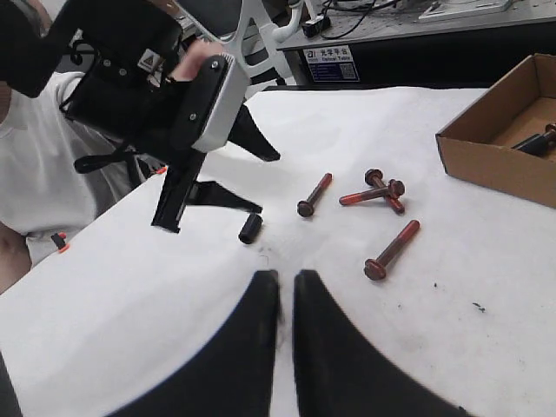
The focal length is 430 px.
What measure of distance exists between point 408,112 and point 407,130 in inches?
1.71

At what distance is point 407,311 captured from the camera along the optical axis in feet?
1.077

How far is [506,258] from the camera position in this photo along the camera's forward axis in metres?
0.330

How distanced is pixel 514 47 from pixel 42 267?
740 millimetres

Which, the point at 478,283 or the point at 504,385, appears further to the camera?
the point at 478,283

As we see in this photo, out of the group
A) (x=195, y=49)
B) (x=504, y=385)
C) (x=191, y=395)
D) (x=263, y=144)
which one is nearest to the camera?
(x=191, y=395)

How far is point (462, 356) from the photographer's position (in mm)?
285

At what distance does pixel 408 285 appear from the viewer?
0.346 meters

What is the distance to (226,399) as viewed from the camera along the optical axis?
0.205 feet

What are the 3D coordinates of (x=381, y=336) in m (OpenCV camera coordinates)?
(0.075, 0.110, 0.321)

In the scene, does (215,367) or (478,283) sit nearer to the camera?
(215,367)

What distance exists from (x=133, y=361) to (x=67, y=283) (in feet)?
0.784

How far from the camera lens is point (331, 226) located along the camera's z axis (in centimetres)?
44.3

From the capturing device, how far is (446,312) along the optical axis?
31.5 cm

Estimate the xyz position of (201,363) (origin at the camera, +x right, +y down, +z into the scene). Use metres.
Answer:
(-0.014, 0.030, 0.073)

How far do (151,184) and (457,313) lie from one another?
56.4 centimetres

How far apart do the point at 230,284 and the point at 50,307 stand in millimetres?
286

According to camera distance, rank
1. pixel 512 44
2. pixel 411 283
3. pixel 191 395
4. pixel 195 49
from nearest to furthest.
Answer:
pixel 191 395 → pixel 195 49 → pixel 411 283 → pixel 512 44

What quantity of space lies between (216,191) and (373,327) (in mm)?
167

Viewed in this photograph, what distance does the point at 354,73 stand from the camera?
75.2 centimetres

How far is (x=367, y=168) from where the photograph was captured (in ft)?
1.635

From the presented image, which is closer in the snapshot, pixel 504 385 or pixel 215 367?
pixel 215 367

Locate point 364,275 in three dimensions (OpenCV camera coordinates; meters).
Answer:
(0.072, 0.075, 0.374)
